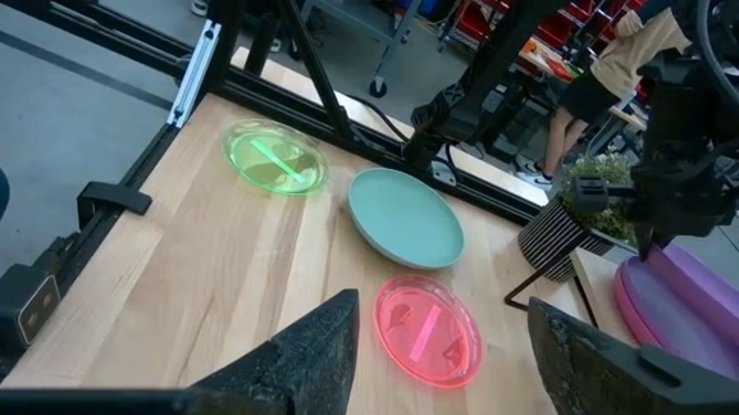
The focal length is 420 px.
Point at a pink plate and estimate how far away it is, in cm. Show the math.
Pixel: (425, 324)
Edge pixels: (385, 284), (470, 379)
Span in pixels = sqrt((470 - 385)^2 + (379 - 284)^2) = 127 px
Actual span ≈ 15.8 cm
Depth = focal length * actual span / span in pixels = 420 * 15.8 / 127 = 52.3 cm
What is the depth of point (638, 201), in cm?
42.9
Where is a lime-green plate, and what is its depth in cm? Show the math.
Pixel: (274, 155)
Edge pixels: (223, 135), (325, 178)
Span in pixels = sqrt((325 - 223)^2 + (178 - 135)^2) = 111 px
Actual span ≈ 15.4 cm
Depth = focal length * actual span / span in pixels = 420 * 15.4 / 111 = 58.3 cm
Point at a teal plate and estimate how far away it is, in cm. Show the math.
Pixel: (405, 219)
Edge pixels: (351, 186), (460, 254)
Span in pixels = sqrt((460 - 351)^2 + (254 - 186)^2) = 128 px
Actual span ≈ 19.1 cm
Depth = focal length * actual span / span in pixels = 420 * 19.1 / 128 = 62.7 cm
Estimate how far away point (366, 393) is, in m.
0.43
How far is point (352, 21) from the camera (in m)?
2.80
